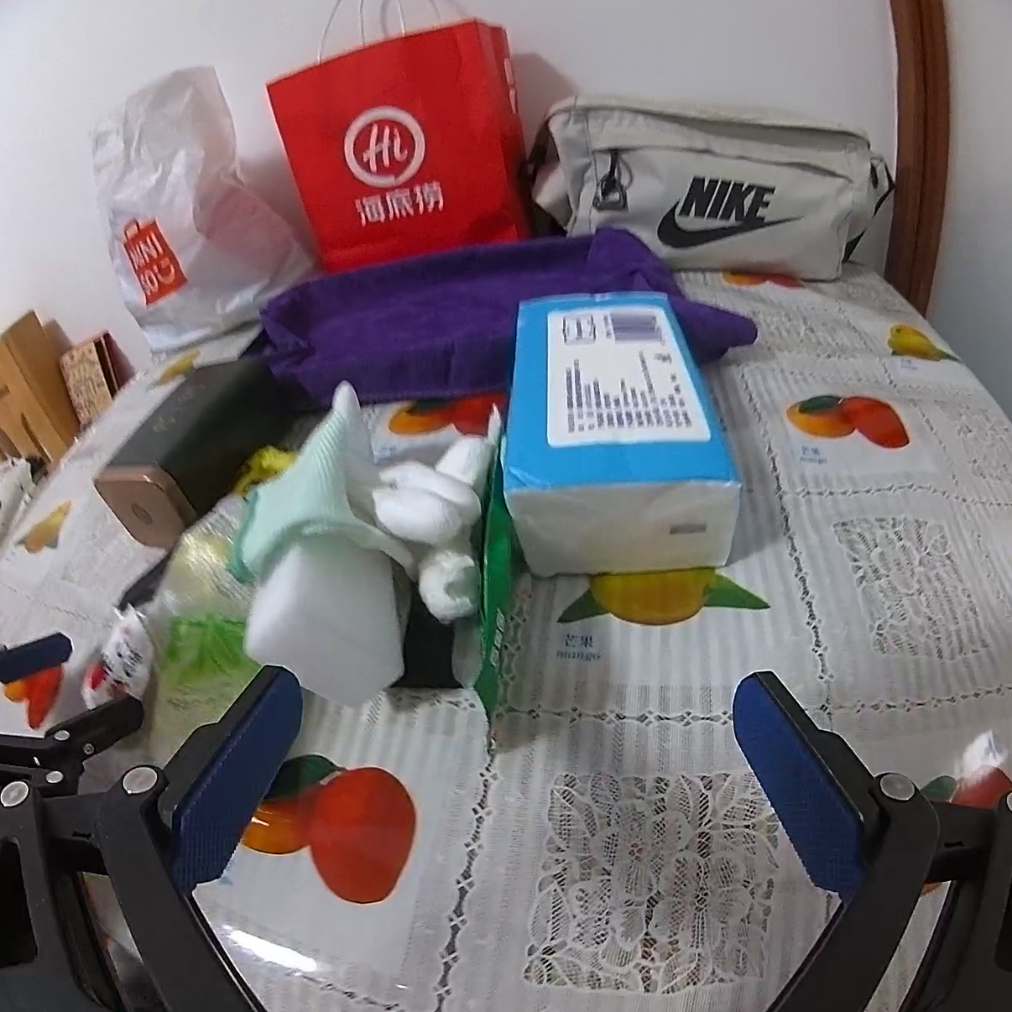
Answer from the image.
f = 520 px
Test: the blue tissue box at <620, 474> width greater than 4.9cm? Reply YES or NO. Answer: YES
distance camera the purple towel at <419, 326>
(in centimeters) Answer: It's about 41.0cm away.
